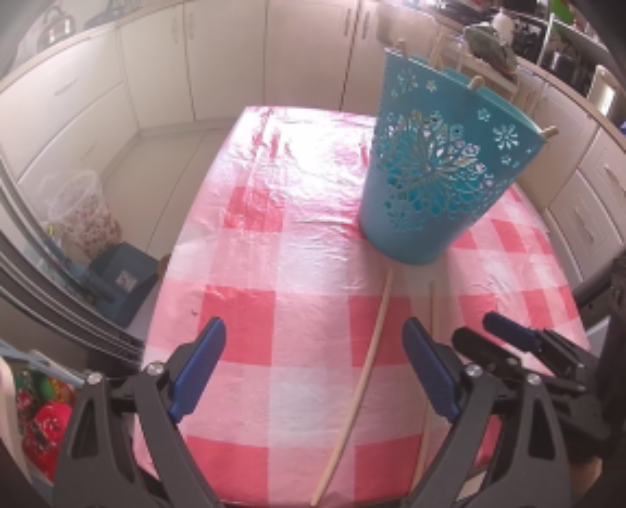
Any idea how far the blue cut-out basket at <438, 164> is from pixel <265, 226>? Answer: 15.0 centimeters.
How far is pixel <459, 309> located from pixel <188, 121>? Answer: 135.5 centimeters.
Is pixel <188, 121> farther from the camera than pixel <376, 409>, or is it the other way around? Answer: Pixel <188, 121>.
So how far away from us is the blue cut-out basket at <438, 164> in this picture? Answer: 12.0 centimeters.
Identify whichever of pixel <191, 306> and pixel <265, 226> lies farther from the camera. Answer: Pixel <265, 226>.
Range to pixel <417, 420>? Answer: 12.9 centimeters.
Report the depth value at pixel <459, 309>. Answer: 18.5 centimeters.
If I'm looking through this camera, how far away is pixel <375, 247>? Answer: 21.4 centimeters.
